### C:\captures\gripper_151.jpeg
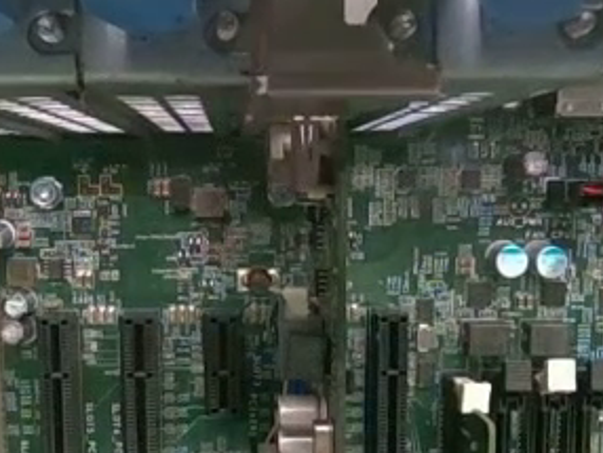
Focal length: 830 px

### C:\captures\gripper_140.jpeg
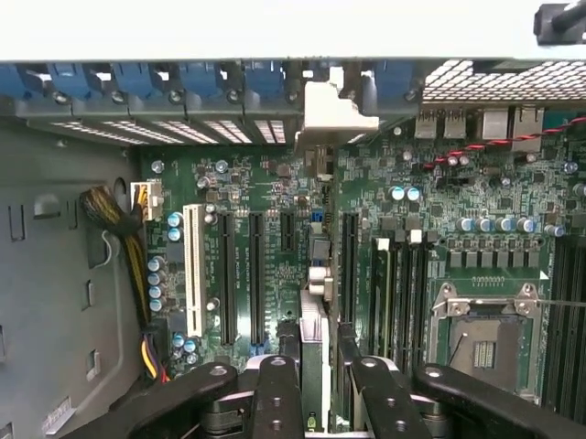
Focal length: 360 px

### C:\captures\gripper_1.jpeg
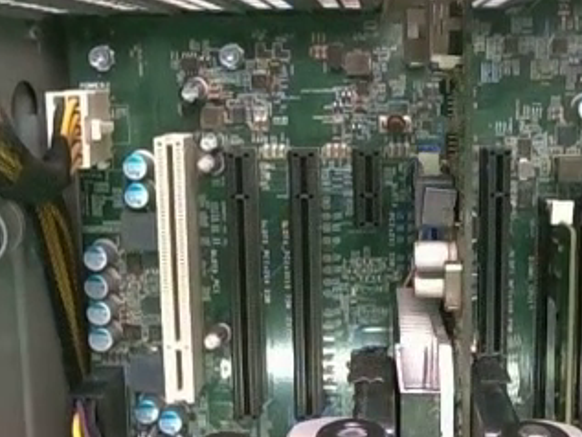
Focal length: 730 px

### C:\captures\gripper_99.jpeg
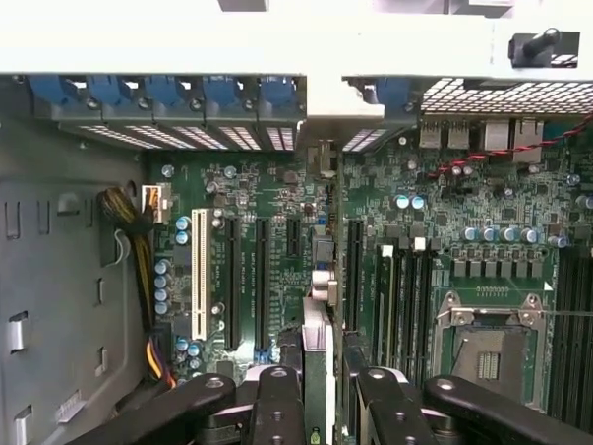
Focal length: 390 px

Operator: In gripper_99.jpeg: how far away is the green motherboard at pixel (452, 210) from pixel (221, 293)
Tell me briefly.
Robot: That's roughly 6.5 in.
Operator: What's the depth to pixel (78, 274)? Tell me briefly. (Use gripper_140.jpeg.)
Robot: Around 7.0 in.
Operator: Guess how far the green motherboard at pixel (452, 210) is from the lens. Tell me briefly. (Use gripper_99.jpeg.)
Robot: Around 10.2 in.
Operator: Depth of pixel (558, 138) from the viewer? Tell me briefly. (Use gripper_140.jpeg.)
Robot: Maybe 9.2 in.
